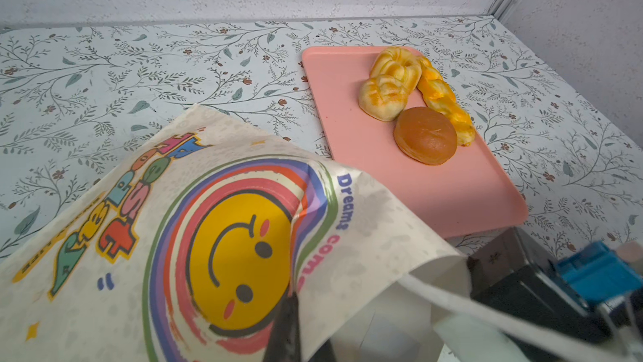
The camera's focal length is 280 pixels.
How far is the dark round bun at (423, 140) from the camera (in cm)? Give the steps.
True size ≈ 7.9 cm
Edges: (415, 159), (436, 111)
Size in pixels = √((436 - 415)² + (159 - 111)²) = 52 px
Depth = focal length × true size / size in pixels = 280 × 7.9 / 52 = 42.5 cm
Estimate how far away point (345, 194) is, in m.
0.114
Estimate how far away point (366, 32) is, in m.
0.645
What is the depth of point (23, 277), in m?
0.171
